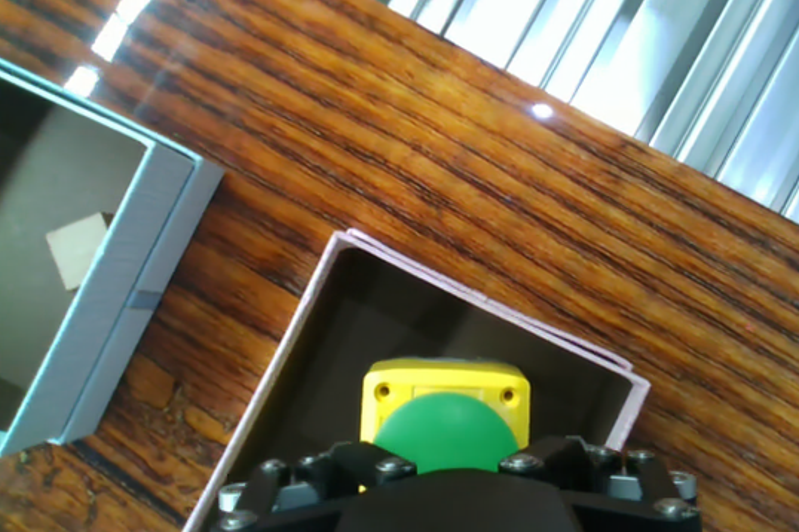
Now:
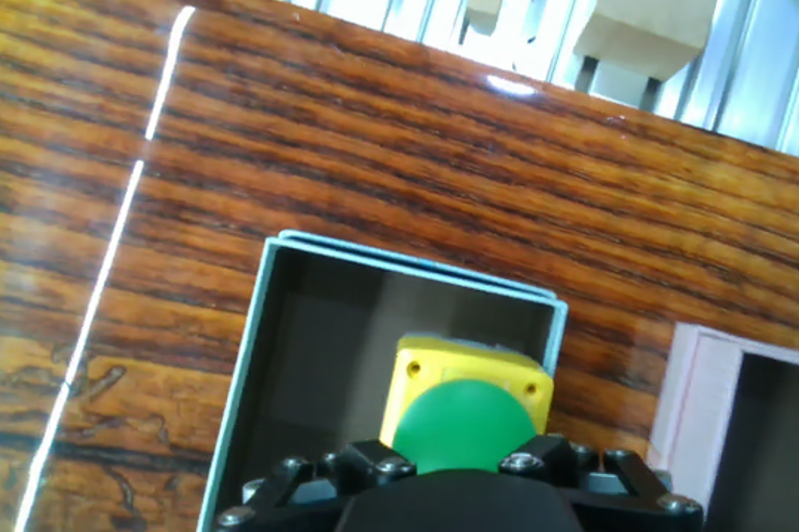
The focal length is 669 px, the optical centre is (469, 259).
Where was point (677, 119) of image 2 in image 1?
[411, 18]
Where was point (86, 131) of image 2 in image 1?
out of view
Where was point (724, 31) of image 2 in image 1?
out of view
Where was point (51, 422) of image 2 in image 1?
out of view
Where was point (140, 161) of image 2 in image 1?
out of view
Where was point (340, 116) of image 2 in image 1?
out of view
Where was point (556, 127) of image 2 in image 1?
out of view
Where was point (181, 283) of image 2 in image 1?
out of view
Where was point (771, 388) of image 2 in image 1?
[442, 325]
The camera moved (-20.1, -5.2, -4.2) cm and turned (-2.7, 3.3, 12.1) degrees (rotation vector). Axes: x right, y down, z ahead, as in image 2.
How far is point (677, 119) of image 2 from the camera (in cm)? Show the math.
In image 1: (411, 18)
Lens distortion: small
With the camera's turn undone = (411, 18) rotated by (2.7, -3.3, -12.1) degrees = (317, 2)
Disparity in x = 317 - 677 = -360 px
Pixels from centre = 317 - 469 = -152 px
Depth = (focal length · move right - pixels from centre · move ahead) / disparity = (669 · (-20.1) - (-152) · (-4.2)) / (-360) = (-13446.9 - 638.4) / (-360) = -14085.3 / (-360) = 39.1 cm
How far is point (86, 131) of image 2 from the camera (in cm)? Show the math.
In image 1: out of view, so can't triangulate
Depth by eye ≈ 38.0 cm
